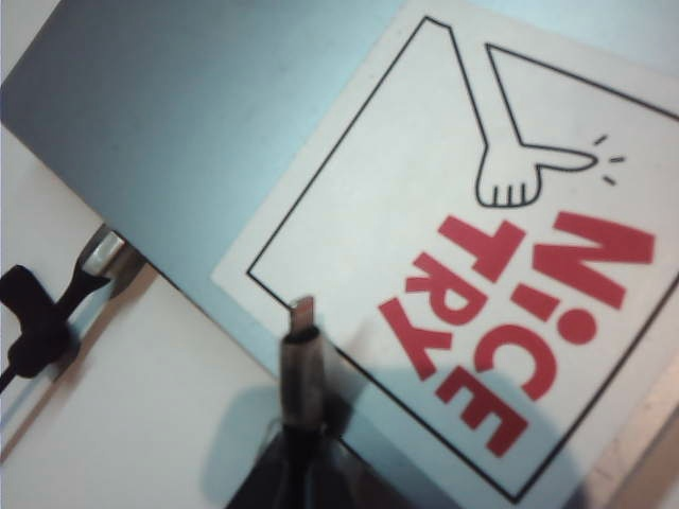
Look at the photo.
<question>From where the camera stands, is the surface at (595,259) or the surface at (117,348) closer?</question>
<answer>the surface at (595,259)</answer>
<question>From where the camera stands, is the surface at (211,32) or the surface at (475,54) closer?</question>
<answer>the surface at (475,54)</answer>
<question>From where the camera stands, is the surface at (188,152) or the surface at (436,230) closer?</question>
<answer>the surface at (436,230)</answer>
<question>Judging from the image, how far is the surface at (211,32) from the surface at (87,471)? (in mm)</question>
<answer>~138 mm</answer>
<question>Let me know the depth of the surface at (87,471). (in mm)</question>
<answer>~146 mm</answer>
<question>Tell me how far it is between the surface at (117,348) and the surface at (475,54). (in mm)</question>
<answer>~135 mm</answer>
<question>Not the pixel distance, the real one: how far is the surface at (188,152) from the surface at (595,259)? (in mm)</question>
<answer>~107 mm</answer>
